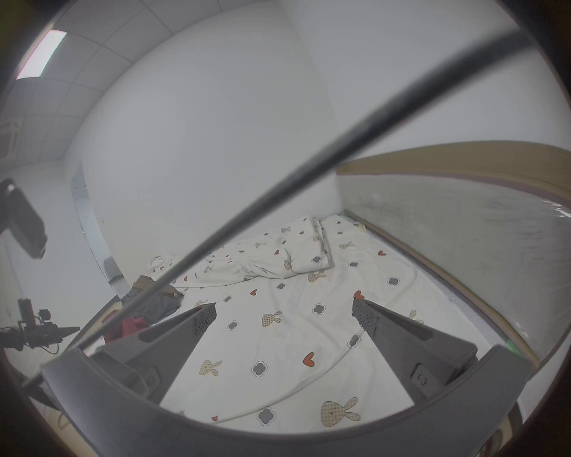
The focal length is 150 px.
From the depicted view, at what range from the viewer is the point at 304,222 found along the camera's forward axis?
44.73 inches

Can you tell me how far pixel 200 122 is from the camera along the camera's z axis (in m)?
1.04

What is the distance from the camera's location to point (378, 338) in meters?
0.07

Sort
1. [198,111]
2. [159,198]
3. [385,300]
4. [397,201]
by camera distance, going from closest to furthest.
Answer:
[385,300], [397,201], [198,111], [159,198]

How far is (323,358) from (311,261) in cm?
41.4

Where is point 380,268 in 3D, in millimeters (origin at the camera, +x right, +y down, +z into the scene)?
(387, 160, 553)

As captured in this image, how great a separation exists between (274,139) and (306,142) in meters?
0.26

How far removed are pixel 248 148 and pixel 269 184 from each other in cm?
34.1

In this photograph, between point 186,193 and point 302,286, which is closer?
point 302,286

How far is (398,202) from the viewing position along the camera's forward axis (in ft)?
1.78

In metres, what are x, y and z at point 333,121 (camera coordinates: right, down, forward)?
(0.404, -0.895, 1.098)

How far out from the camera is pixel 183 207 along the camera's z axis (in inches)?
48.96

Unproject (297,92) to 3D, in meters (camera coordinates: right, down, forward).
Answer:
(0.101, -1.128, 1.017)

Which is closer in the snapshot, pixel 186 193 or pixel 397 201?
pixel 397 201

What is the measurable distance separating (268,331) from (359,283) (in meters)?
0.37

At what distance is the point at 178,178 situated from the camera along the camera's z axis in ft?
3.81

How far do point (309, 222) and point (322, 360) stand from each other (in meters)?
0.85

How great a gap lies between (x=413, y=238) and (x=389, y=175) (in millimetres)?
278

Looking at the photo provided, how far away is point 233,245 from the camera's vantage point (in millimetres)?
1246

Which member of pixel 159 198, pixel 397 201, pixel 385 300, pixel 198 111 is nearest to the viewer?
pixel 385 300

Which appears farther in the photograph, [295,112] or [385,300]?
[295,112]

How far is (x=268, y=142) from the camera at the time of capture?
1130mm

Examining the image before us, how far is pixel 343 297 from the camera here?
1.638ft
